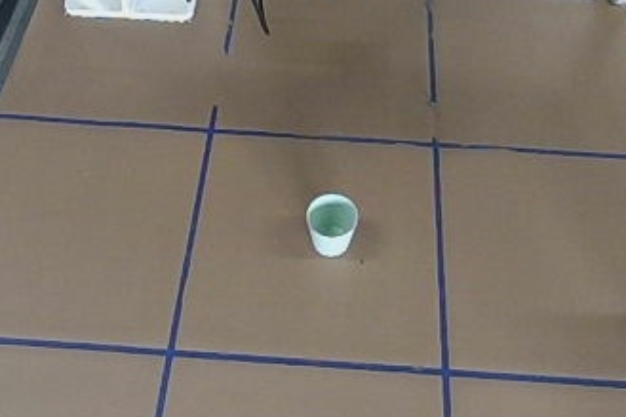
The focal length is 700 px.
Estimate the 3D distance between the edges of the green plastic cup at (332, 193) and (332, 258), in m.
0.102
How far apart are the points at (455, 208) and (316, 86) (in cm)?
34.8
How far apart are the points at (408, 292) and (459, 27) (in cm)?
58.6
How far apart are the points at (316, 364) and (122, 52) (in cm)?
71.4
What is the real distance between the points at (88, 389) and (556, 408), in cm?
65.5
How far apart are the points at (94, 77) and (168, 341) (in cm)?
54.8
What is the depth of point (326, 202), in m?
1.102
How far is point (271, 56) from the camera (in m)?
1.355
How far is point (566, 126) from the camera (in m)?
1.262
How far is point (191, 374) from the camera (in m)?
1.004
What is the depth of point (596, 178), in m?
1.197
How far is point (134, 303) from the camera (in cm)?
106.3
